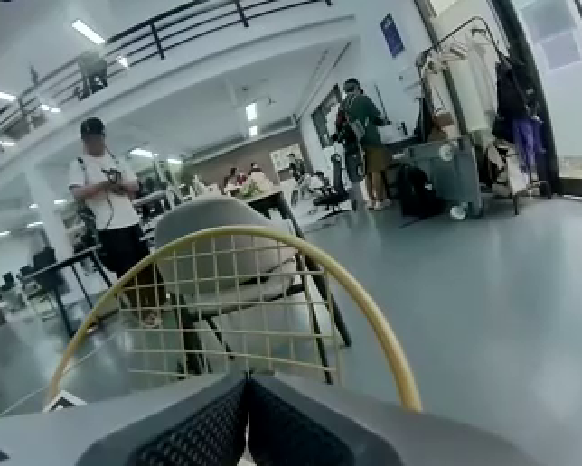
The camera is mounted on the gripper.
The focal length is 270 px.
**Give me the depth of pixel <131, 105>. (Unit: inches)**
121.8 in

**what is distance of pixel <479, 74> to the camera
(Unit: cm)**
179.6 cm

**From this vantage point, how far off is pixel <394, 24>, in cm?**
263.2 cm

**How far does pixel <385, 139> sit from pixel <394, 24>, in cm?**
146.5 cm

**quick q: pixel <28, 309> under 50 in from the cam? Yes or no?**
no

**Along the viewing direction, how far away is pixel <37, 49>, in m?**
2.881 m

